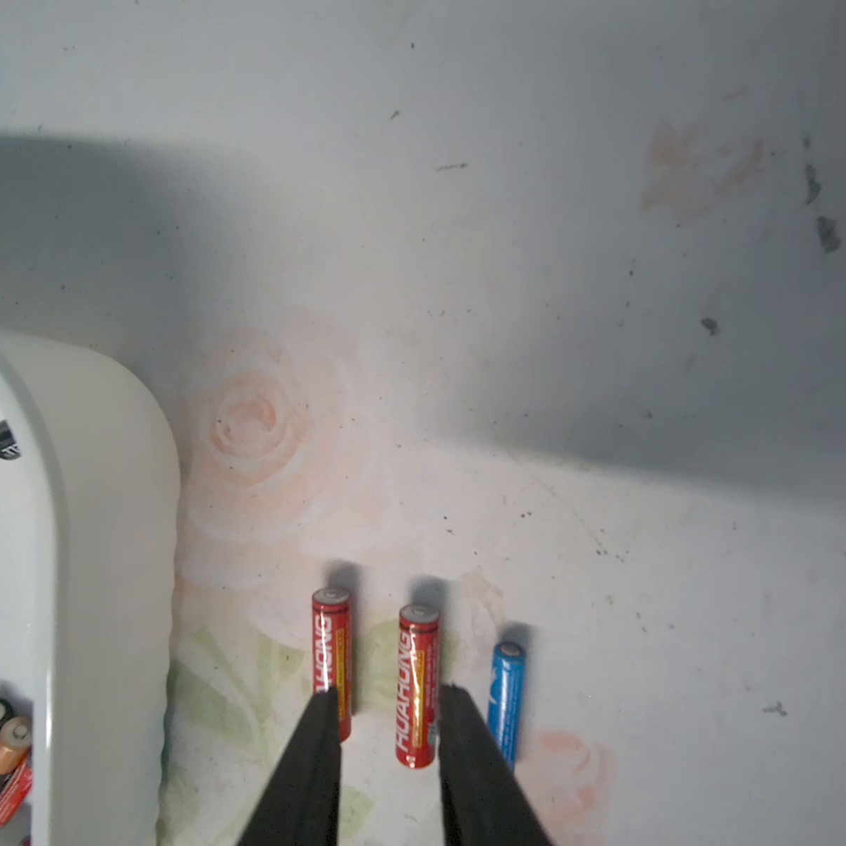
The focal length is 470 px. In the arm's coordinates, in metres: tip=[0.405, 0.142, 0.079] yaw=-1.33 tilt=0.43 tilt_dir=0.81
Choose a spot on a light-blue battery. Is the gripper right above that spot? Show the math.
Light-blue battery: pixel (507, 695)
Where the gripper would land: (422, 573)
Error right in the picture ≈ 0.028 m
Error up in the picture ≈ -0.032 m
Picture right, in the arm's axes = (cos(yaw), sin(yaw)) = (cos(-1.33), sin(-1.33)) = (0.238, -0.971)
Picture up, in the arm's axes = (-sin(yaw), cos(yaw)) = (0.971, 0.238)
Move = error right × picture right + error up × picture up = 0.028 × (0.238, -0.971) + (-0.032) × (0.971, 0.238) = (-0.024, -0.035) m
Goal = tip + move = (0.405, 0.142) + (-0.024, -0.035) = (0.381, 0.107) m
Length of the move = √((-0.024)² + (-0.035)²) = 0.042 m
Lined up (within 0.02 m)? 0.042 ≥ 0.02, so no
